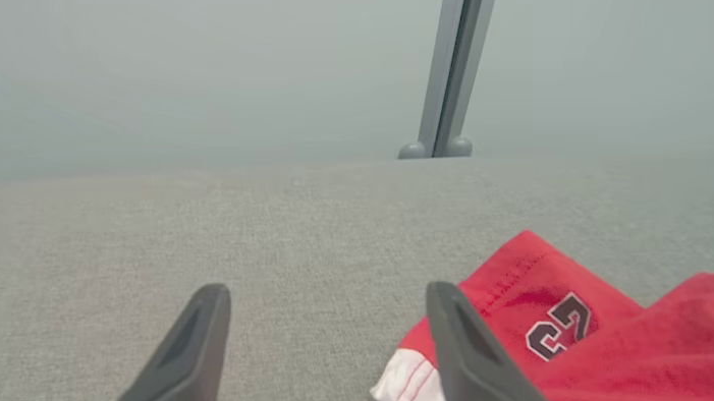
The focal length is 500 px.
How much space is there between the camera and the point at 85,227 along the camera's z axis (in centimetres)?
30.0

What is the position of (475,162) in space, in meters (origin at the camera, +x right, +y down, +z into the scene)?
(0.100, -0.031, 0.433)

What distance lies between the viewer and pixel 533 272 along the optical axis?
240mm

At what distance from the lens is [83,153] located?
0.61 meters

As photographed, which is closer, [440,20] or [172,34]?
[172,34]

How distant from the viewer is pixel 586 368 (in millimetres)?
183

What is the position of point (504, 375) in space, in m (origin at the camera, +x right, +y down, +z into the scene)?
(0.024, 0.029, 0.080)

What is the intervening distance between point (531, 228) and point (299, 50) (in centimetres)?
39.8

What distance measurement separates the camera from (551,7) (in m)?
0.69

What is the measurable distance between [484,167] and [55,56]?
0.47 meters

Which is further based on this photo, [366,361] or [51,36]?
[51,36]

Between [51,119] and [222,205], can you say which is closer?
[222,205]

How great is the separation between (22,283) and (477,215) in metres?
0.28

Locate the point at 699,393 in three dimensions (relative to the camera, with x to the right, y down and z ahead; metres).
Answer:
(0.112, 0.063, 0.158)

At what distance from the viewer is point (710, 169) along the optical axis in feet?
1.51

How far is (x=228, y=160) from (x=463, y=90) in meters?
0.34

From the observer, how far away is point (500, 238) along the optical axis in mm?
319

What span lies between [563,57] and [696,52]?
0.22 m

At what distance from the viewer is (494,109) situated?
753 millimetres

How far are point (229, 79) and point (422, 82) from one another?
0.825ft

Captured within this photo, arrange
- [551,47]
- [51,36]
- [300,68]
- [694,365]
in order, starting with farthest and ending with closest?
[551,47] → [300,68] → [51,36] → [694,365]

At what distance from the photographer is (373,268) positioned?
11.11 inches

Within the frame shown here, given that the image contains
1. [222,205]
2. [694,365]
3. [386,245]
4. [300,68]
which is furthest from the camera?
[300,68]
